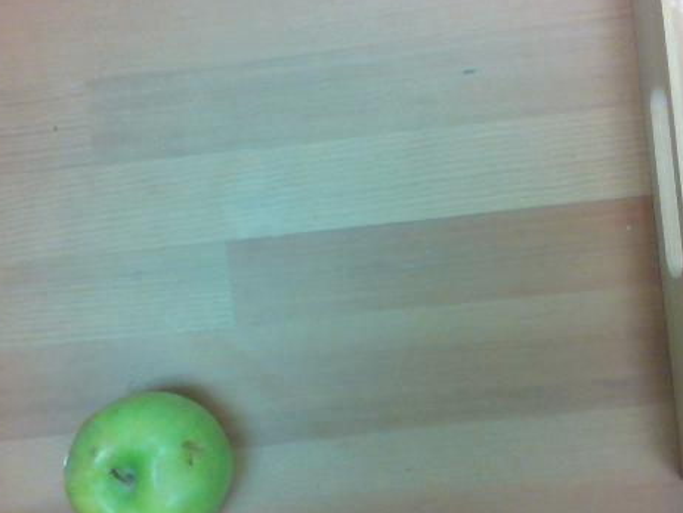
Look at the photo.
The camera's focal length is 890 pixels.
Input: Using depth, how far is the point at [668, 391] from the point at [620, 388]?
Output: 23 mm
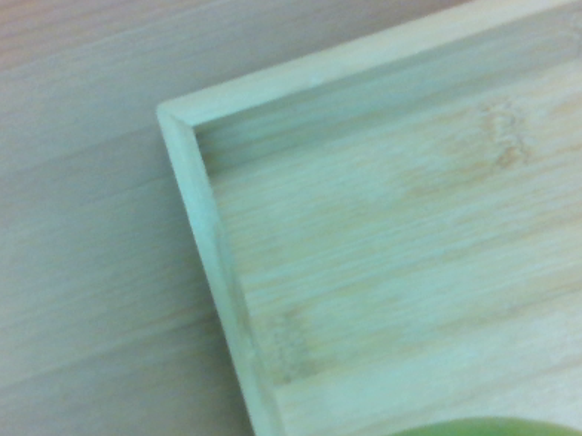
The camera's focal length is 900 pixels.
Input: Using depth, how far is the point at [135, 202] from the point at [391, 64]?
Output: 86 mm
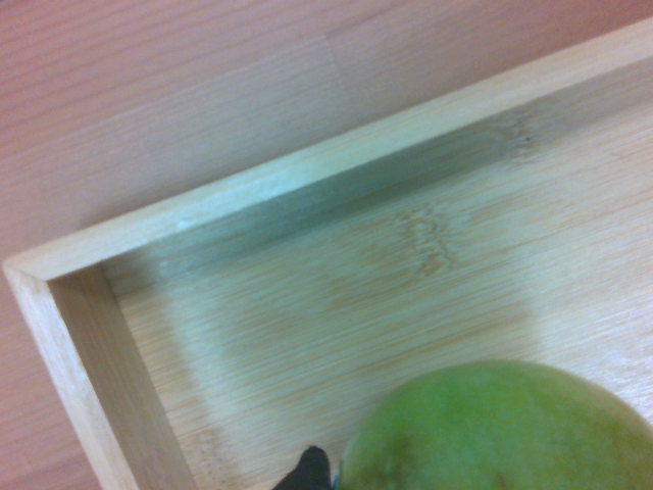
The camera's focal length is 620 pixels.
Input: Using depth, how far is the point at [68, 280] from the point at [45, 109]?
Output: 52 mm
